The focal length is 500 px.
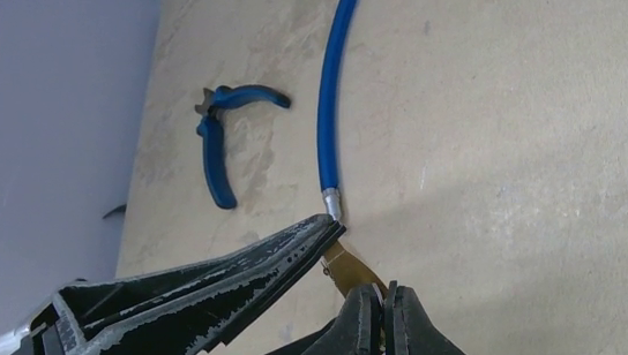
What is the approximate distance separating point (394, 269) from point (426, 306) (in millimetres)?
34

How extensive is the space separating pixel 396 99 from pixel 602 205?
0.16 m

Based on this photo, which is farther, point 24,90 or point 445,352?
point 24,90

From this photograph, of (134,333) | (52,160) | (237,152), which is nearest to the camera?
(134,333)

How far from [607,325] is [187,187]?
0.44 m

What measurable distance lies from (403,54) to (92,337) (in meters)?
0.27

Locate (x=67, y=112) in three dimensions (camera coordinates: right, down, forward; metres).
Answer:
(-0.307, -0.081, 0.692)

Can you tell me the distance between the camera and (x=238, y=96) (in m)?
0.48

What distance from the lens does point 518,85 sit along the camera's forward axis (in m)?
0.27

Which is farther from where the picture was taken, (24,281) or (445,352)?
(24,281)

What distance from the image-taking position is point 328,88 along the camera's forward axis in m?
0.39

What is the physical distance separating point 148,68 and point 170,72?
0.12 meters

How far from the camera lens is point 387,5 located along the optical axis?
37.7cm

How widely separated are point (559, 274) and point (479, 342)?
5.3cm

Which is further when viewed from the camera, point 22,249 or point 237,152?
point 22,249

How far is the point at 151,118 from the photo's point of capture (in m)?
0.69

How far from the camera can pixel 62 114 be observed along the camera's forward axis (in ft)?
2.25

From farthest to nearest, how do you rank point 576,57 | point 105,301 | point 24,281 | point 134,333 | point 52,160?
point 52,160 > point 24,281 > point 576,57 > point 105,301 > point 134,333

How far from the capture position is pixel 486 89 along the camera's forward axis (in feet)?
0.93

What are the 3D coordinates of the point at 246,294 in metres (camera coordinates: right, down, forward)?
(-0.019, 0.034, 0.149)

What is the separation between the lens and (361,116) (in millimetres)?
361

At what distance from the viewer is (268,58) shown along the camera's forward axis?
49.4cm

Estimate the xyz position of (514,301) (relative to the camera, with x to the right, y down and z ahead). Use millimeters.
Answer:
(97, 60, 230)
